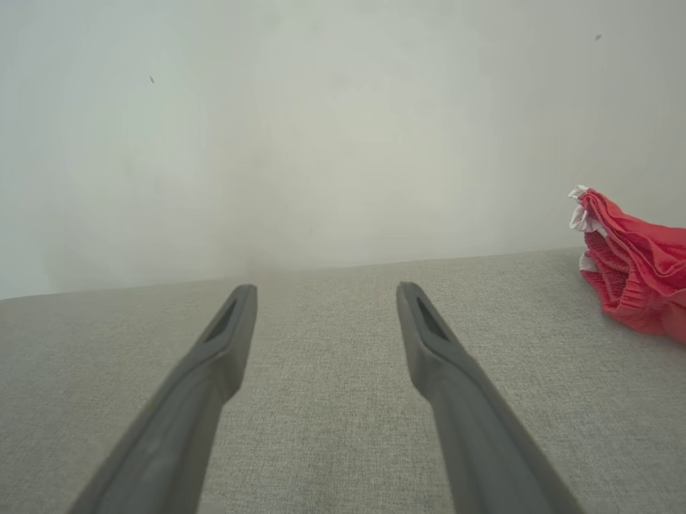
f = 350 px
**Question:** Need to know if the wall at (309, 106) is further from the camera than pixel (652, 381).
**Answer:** Yes

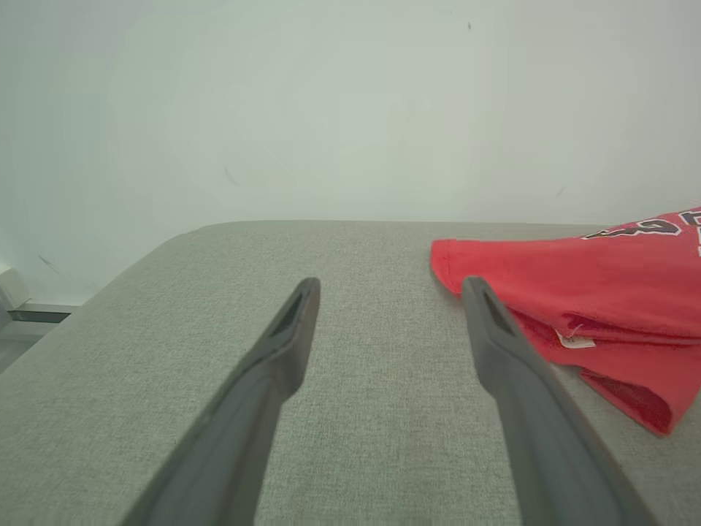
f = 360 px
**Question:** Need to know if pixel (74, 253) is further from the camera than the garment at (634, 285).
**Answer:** Yes

